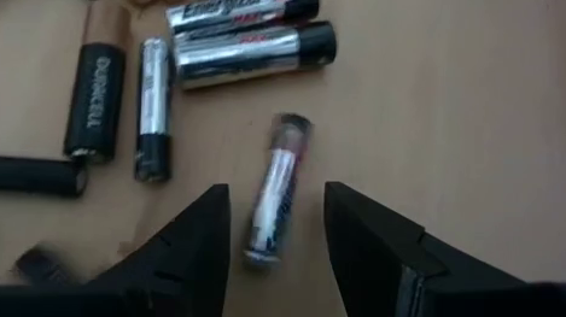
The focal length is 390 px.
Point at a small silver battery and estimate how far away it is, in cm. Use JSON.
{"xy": [276, 189], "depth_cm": 10.7}
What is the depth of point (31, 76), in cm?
12.0
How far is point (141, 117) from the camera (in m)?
0.109
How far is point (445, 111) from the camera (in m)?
0.124
